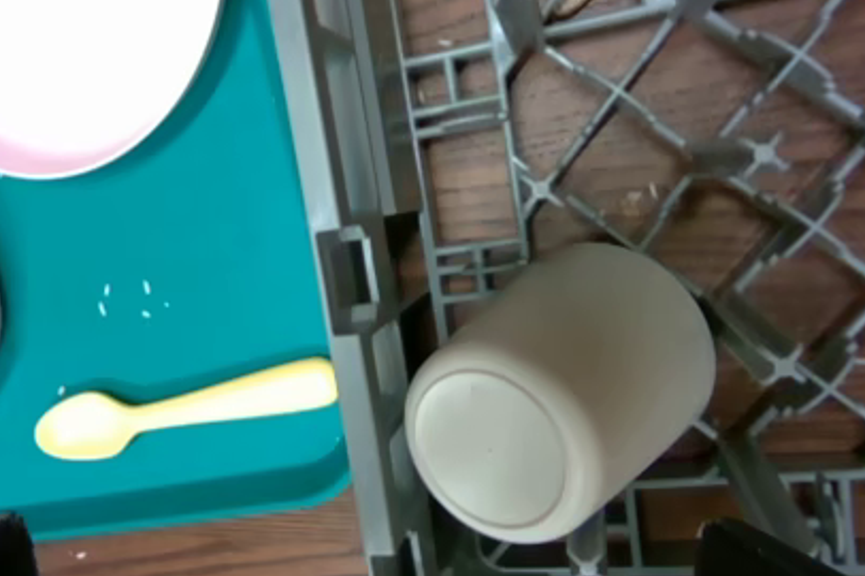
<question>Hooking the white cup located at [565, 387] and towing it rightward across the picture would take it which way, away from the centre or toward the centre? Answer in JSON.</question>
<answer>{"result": "away from the centre"}</answer>
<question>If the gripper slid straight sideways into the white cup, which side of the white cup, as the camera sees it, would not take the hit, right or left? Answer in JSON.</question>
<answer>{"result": "right"}</answer>
